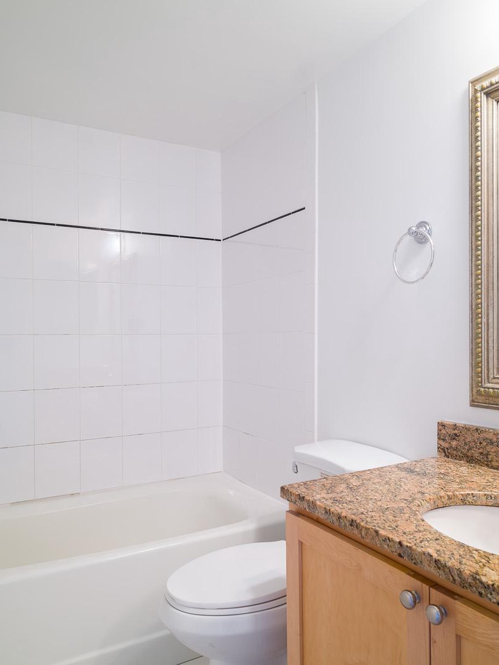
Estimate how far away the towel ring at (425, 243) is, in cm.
150.3
